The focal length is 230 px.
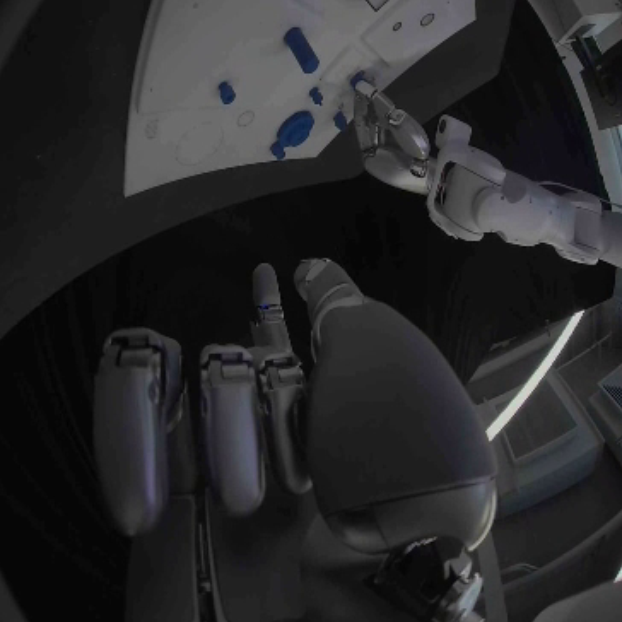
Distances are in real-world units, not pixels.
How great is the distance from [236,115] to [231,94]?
6.6 centimetres

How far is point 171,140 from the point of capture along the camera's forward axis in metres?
0.193

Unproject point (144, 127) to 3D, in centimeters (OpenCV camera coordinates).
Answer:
(-15.2, -13.5, 15.4)

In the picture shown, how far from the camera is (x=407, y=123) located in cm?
23.3

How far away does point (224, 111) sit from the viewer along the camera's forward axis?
8.08 inches

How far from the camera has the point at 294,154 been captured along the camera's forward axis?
1.325 ft

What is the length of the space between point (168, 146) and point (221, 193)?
7.27 inches

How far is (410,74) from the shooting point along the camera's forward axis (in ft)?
1.034

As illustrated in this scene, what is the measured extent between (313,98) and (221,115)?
0.125 metres

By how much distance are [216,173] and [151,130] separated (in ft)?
0.503

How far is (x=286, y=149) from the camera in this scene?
0.368m

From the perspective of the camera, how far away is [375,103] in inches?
9.62

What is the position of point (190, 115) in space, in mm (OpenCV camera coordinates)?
(-120, -155, 181)

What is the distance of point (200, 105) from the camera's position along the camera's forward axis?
16.5cm

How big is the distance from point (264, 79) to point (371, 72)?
0.178 meters

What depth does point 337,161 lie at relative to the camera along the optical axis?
579 mm

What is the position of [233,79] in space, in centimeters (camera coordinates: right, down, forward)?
(-7.1, -16.6, 16.2)

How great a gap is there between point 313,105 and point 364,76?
3.21 inches
